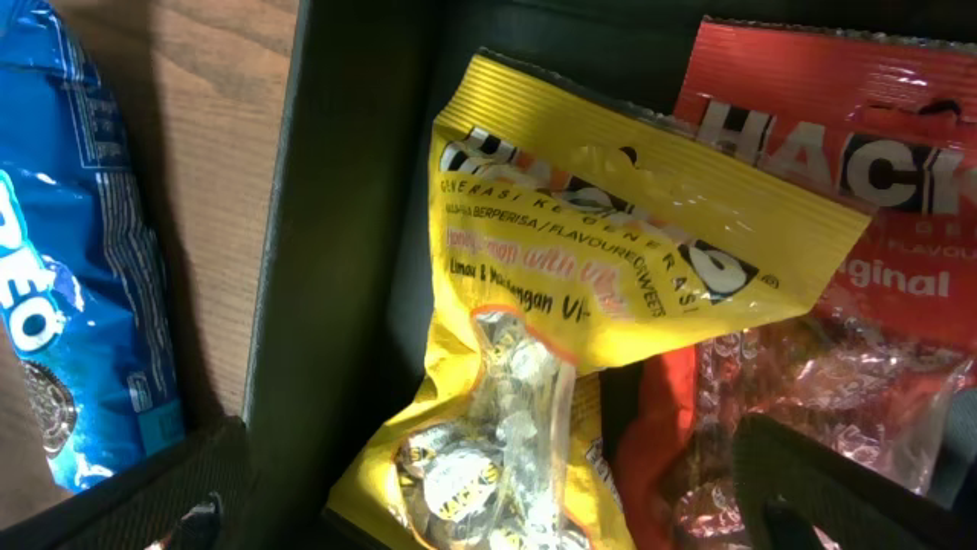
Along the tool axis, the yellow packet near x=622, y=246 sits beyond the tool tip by 2.8 cm.
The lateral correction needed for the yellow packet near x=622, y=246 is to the right.
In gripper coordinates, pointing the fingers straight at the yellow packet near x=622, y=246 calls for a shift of 3.0 cm right and 3.2 cm up.
